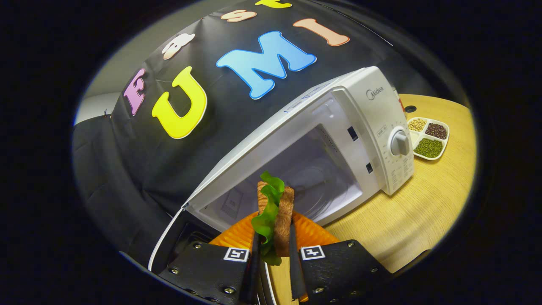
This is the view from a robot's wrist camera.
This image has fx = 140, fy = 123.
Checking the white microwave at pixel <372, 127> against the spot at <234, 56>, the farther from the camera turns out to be the spot at <234, 56>.
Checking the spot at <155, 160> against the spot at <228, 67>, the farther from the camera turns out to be the spot at <155, 160>.
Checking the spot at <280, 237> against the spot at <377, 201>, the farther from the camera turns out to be the spot at <377, 201>.
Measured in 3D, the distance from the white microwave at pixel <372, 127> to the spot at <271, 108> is 15.3 in.
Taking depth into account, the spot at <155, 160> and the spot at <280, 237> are 30.2 in apart.
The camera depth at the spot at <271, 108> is 18.3 in.
